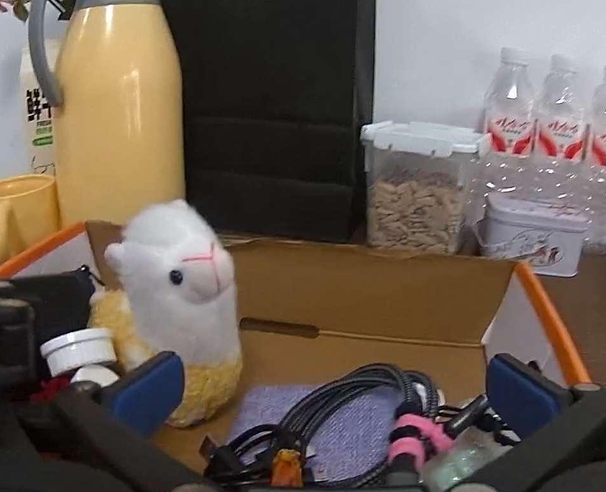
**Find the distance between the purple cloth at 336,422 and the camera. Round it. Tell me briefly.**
Its depth is about 9 inches.

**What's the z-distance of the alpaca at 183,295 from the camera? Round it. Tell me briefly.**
8 inches, roughly.

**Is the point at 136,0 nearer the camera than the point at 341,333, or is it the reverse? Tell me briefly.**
The point at 341,333 is closer.

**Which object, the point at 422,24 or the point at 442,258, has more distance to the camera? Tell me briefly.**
The point at 422,24.

